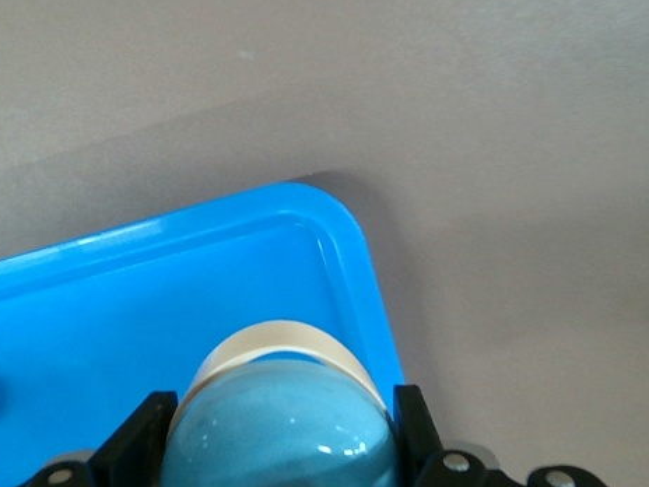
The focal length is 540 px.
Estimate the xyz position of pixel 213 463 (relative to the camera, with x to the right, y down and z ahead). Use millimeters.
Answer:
(-25, 49, 122)

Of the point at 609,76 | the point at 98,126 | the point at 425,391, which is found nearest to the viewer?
the point at 609,76

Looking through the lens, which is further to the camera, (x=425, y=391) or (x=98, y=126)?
(x=425, y=391)

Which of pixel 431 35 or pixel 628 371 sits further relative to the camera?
pixel 628 371

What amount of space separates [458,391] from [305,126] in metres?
0.161

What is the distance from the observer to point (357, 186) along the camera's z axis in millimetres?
270

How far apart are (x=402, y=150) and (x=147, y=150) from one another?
0.422ft

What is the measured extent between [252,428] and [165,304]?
181 mm

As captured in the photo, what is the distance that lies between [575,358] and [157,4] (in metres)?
0.277

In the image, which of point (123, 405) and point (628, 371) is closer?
point (628, 371)

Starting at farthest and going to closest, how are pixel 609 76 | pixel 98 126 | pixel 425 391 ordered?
pixel 425 391 > pixel 98 126 > pixel 609 76

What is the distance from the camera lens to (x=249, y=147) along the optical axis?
0.269 metres

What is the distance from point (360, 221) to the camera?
0.901 ft

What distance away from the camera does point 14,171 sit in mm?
280

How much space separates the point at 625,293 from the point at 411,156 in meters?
0.129

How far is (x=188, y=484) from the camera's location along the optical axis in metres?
0.123

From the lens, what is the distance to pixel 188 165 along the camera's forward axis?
273 millimetres

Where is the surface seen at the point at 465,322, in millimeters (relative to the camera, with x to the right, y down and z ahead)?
(73, 41, 284)

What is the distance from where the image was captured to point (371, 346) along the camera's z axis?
0.848ft

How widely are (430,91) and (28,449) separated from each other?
0.301 metres

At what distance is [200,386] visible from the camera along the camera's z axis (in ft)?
0.456

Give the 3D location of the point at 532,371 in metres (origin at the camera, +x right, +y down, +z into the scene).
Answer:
(0.109, 0.067, 0.288)

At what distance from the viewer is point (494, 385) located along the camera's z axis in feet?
0.958
